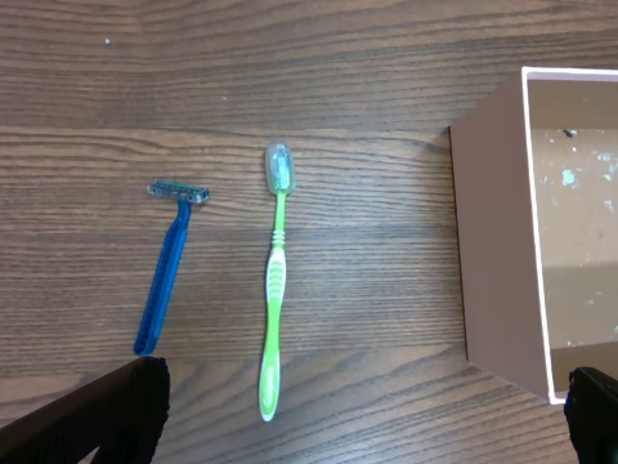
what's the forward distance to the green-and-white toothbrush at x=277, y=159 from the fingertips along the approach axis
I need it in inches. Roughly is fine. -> 8 inches
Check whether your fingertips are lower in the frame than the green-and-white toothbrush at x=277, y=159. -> yes
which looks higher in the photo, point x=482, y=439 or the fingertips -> the fingertips
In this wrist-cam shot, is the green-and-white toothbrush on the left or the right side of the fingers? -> left
